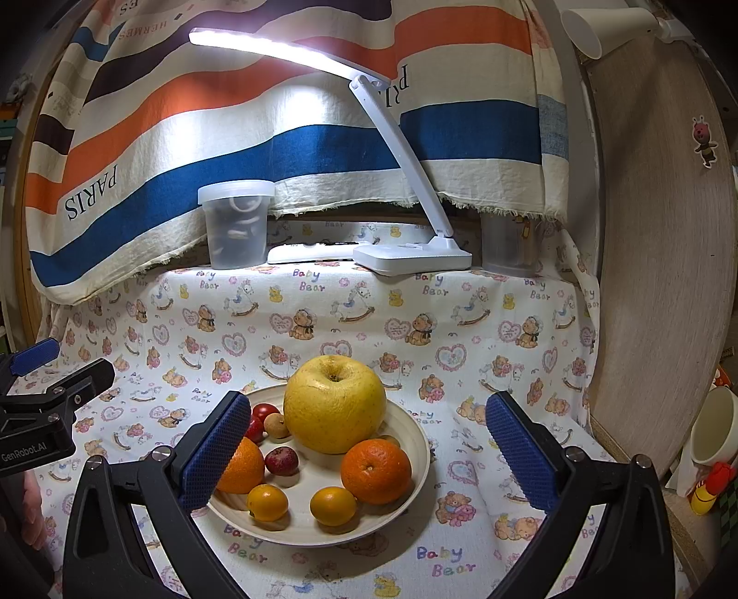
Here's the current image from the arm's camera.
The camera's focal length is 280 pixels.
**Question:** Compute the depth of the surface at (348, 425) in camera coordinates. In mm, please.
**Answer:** 200 millimeters

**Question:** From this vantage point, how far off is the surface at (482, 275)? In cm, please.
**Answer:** 30.0 centimeters

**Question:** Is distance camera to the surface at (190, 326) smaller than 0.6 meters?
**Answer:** yes

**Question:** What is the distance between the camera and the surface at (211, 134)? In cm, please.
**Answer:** 29.7 centimeters

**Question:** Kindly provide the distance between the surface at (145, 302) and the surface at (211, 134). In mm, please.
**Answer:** 258 millimeters

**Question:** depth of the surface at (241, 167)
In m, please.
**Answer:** 0.345 meters

